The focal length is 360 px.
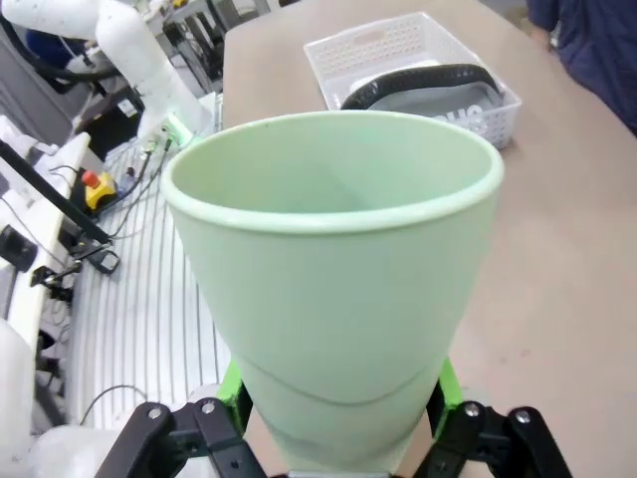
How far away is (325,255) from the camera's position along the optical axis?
6.1cm

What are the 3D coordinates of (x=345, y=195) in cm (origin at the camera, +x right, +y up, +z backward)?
(1.0, 1.9, -13.4)

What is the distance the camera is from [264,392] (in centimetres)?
10.1

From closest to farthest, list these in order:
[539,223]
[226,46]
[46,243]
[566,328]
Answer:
1. [566,328]
2. [539,223]
3. [46,243]
4. [226,46]

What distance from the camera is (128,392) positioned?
0.528 meters

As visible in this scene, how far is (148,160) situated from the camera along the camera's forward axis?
2.689ft

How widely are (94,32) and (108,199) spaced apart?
0.425m

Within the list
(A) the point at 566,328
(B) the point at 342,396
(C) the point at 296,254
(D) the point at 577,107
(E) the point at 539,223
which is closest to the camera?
(C) the point at 296,254

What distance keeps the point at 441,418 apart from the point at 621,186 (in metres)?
0.403

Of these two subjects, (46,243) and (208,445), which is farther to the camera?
(46,243)

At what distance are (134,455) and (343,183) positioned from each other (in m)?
0.118

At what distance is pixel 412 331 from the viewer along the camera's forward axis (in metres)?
0.079

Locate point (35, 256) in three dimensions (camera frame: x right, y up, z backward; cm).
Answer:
(-68.4, -2.3, -67.5)

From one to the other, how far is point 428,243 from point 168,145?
0.877 metres

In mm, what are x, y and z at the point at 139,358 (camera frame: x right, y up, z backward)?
(-316, -195, -558)

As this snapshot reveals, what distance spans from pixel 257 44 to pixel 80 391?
85.5 centimetres

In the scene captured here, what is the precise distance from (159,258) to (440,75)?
0.594 metres

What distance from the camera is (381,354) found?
0.263 feet

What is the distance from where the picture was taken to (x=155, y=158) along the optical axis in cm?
84.3

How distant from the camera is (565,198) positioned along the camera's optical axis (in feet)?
1.108

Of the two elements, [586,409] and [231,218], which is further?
[586,409]

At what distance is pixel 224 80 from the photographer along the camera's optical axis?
0.693m

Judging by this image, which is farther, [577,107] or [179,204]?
[577,107]
